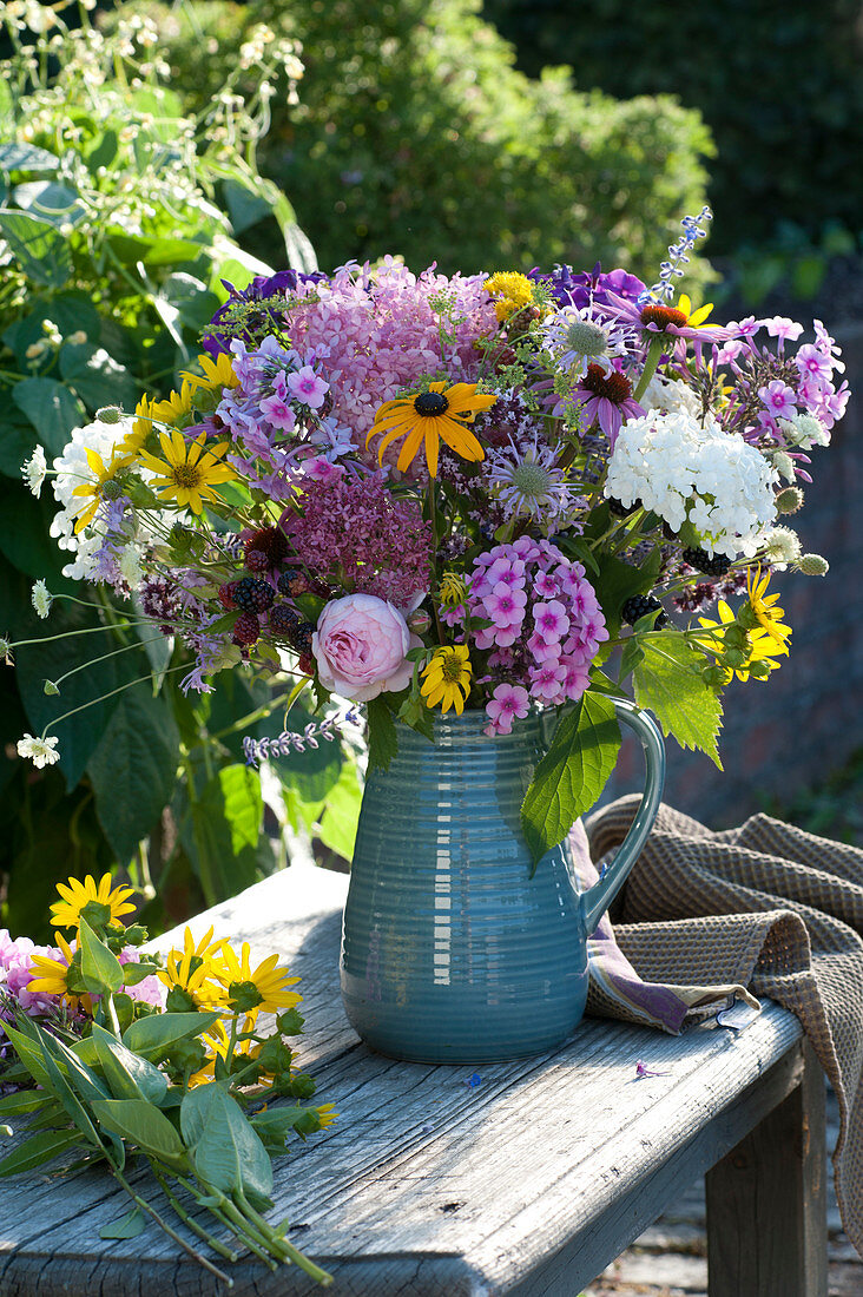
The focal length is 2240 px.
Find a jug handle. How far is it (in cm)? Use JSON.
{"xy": [641, 818], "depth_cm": 130.4}
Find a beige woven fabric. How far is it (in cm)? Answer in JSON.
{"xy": [755, 936], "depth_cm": 138.0}
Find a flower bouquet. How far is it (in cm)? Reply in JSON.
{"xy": [468, 514], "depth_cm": 121.0}
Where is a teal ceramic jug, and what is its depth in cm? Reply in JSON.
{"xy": [472, 899], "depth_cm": 124.3}
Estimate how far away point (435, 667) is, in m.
1.17
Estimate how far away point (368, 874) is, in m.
1.28
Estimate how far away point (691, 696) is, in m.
1.23
